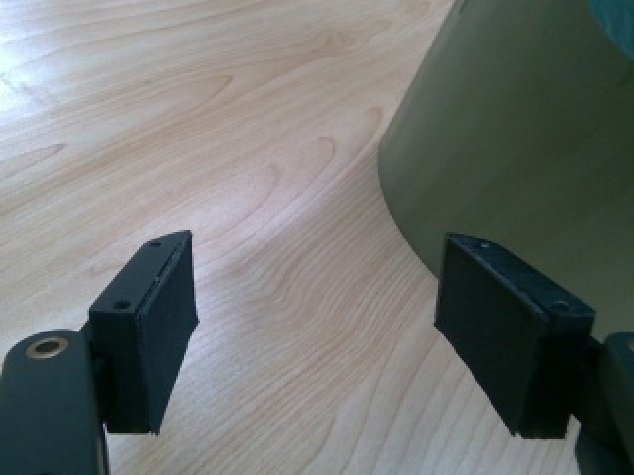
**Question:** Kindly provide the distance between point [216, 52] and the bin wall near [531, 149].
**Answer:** 17.5 cm

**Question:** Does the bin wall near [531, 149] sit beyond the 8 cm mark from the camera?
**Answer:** yes

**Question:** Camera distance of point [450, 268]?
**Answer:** 10.0 cm

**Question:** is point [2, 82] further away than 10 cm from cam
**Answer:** yes

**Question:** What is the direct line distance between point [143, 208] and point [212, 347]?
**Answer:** 6.4 cm

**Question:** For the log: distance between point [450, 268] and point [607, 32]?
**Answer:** 8.1 cm

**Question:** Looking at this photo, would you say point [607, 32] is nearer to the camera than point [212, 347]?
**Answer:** yes

